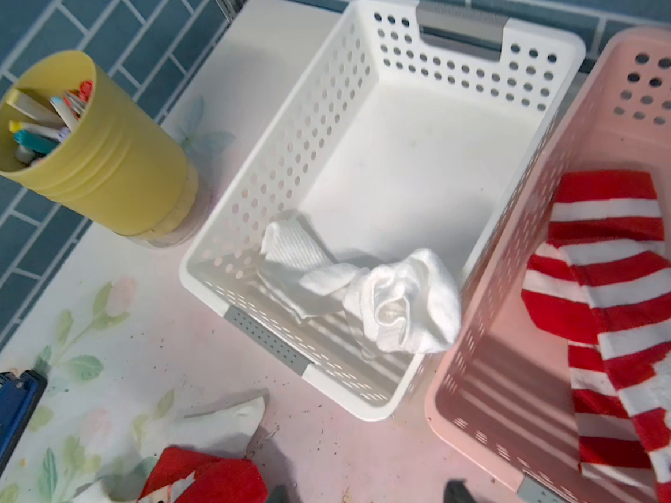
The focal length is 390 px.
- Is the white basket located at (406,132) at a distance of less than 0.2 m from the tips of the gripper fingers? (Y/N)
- N.
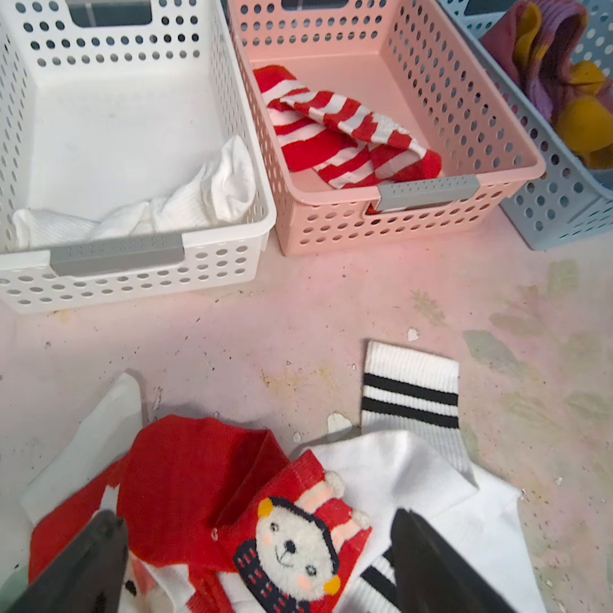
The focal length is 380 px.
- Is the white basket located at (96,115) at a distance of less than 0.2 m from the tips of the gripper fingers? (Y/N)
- N.
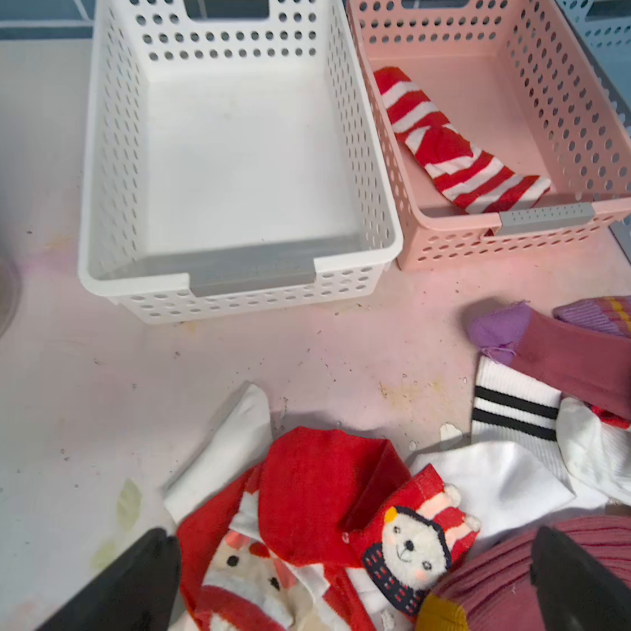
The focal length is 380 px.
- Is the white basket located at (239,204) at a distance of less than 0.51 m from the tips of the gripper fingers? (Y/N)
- Y.
